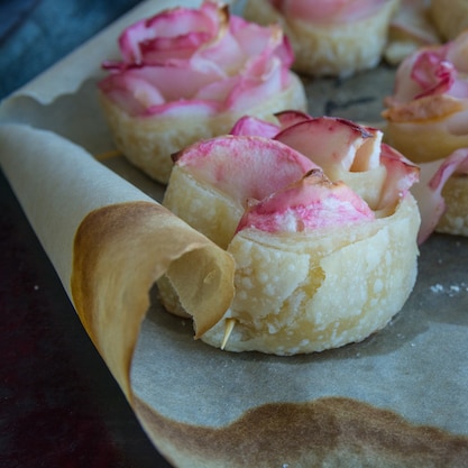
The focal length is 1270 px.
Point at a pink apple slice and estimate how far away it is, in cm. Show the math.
Pixel: (229, 181)
Edges: (166, 207), (296, 152)
Span in the image = sqrt((296 - 166)^2 + (207 - 152)^2) = 141 px
True span: about 4.2 cm
Depth = focal length * true span / span in the image = 1270 * 4.2 / 141 = 37.8 cm
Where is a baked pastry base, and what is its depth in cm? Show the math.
Pixel: (315, 285)
Edges: (170, 310), (416, 251)
Span in the image = sqrt((416 - 170)^2 + (310 - 251)^2) = 253 px
True span: about 7.2 cm
Depth = focal length * true span / span in the image = 1270 * 7.2 / 253 = 36.1 cm
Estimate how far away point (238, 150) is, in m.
0.375
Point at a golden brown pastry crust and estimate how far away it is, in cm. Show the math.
Pixel: (181, 129)
Edges: (116, 145), (304, 100)
Span in the image = sqrt((304 - 116)^2 + (145 - 100)^2) = 193 px
True span: about 6.8 cm
Depth = focal length * true span / span in the image = 1270 * 6.8 / 193 = 44.7 cm
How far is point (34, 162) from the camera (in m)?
0.416
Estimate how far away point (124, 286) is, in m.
0.328
